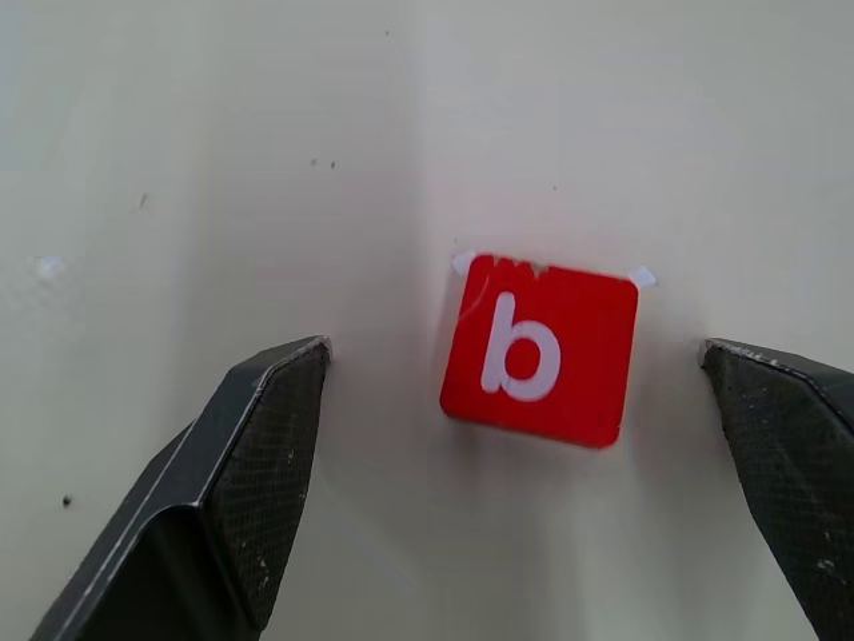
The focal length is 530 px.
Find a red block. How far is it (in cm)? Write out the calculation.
Pixel: (538, 366)
Edges: (456, 330), (628, 367)
Size in pixels = √((628 − 456)² + (367 − 330)²) = 176 px
Real size ≈ 3.1 cm
Distance = focal length × real size / size in pixels = 530 × 3.1 / 176 = 9.3 cm
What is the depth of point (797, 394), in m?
0.073
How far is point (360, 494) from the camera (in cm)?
9.6
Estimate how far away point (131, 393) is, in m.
0.105
